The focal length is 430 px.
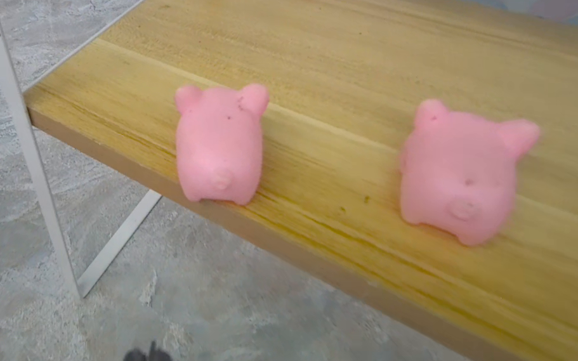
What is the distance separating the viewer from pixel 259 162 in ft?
0.49

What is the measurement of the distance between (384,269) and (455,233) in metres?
0.02

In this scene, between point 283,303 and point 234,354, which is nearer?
point 234,354

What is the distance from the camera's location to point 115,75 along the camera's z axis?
0.19m

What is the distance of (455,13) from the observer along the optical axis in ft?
0.89

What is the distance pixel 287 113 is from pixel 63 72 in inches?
4.22

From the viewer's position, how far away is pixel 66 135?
0.17 m

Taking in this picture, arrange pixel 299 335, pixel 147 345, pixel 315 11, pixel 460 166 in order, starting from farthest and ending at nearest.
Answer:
1. pixel 299 335
2. pixel 147 345
3. pixel 315 11
4. pixel 460 166

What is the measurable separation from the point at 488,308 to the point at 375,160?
0.184 ft

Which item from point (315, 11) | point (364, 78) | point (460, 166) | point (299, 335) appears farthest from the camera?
point (299, 335)

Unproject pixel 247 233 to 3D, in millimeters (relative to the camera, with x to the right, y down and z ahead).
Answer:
(-16, 18, 158)

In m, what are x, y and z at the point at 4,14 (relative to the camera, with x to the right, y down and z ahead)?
(-0.380, -0.211, 0.484)

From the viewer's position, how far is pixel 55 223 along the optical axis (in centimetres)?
22.0

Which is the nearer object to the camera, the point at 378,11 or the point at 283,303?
the point at 378,11

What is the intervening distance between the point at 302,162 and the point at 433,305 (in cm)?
5.9

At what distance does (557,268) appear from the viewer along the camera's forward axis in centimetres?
16.7

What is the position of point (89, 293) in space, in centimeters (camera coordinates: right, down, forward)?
(-13.9, 7.7, 28.6)

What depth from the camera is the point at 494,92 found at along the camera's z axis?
224mm

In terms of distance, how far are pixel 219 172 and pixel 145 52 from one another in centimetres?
10.0

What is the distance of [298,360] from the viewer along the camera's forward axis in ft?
0.98

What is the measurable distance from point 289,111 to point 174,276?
0.565ft

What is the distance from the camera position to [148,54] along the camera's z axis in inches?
7.98

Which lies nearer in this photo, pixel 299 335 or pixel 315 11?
pixel 315 11
